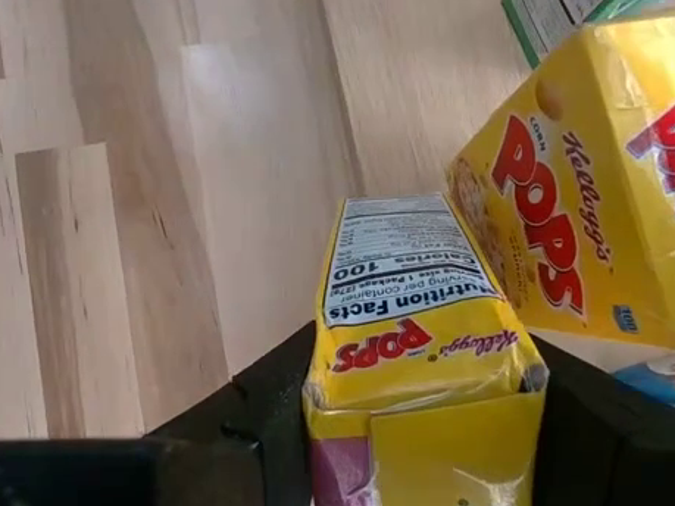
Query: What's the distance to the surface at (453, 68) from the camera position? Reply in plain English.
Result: The surface at (453, 68) is at a depth of 21.8 cm.
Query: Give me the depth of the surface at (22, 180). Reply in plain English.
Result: The z-distance from the camera to the surface at (22, 180) is 24.9 cm.
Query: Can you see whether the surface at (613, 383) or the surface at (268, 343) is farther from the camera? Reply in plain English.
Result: Measured from the camera, the farther of the surface at (613, 383) and the surface at (268, 343) is the surface at (268, 343).
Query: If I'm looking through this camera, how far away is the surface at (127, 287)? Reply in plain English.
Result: From where the picture was taken, the surface at (127, 287) is about 24.7 cm away.
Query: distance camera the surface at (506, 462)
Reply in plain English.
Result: The surface at (506, 462) lies at roughly 7.5 cm from the camera.
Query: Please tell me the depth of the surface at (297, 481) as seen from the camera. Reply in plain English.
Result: The distance from the camera to the surface at (297, 481) is 7.6 cm.
